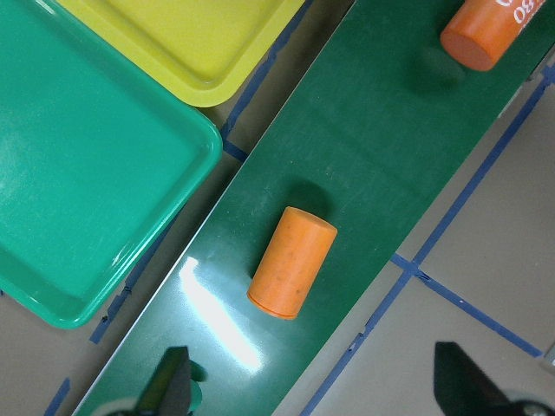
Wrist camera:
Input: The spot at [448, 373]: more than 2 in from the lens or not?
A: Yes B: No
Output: A
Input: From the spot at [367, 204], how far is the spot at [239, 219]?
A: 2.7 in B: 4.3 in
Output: B
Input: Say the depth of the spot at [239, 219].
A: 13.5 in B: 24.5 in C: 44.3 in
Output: A
